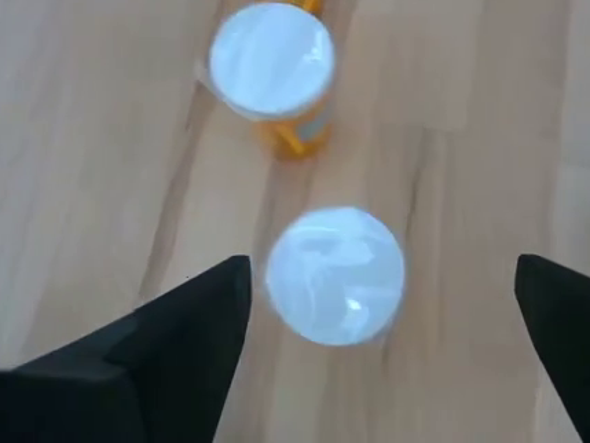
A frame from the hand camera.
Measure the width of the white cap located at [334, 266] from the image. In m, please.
0.044 metres.

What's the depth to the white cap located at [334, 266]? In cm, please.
14.4 centimetres.

